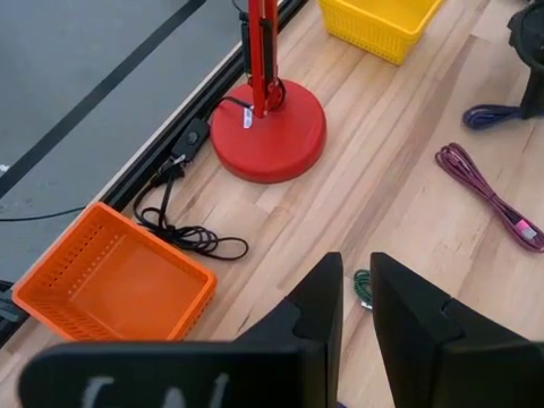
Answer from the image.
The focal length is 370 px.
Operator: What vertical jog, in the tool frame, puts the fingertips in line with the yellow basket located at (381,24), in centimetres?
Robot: 11.6 cm up
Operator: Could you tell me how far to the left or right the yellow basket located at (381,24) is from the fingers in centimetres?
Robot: 6.1 cm right
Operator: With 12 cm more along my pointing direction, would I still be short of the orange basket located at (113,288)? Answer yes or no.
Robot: yes
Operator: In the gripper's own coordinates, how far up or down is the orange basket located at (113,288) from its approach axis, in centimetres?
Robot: 16.3 cm down
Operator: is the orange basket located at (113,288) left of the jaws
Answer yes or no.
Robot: yes
